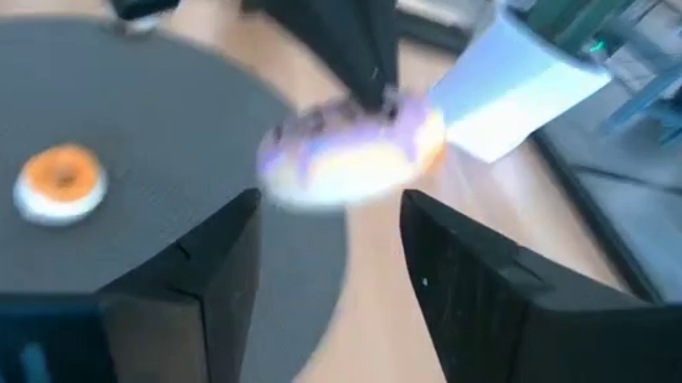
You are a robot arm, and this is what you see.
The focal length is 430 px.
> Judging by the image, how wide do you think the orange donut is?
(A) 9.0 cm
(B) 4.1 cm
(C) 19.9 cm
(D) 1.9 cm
B
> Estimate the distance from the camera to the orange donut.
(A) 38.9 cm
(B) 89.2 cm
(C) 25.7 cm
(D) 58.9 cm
C
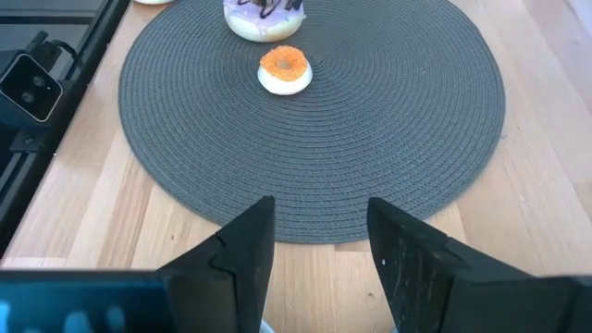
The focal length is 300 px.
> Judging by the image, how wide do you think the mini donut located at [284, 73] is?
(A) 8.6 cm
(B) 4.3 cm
B
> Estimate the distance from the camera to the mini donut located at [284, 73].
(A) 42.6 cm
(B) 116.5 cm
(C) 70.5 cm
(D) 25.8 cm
D
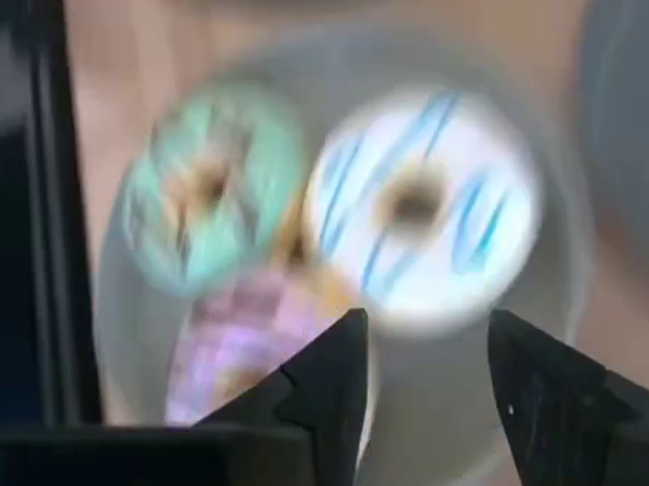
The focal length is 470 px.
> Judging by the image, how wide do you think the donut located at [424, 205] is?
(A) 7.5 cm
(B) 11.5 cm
A
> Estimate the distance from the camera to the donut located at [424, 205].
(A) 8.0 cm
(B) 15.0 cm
B
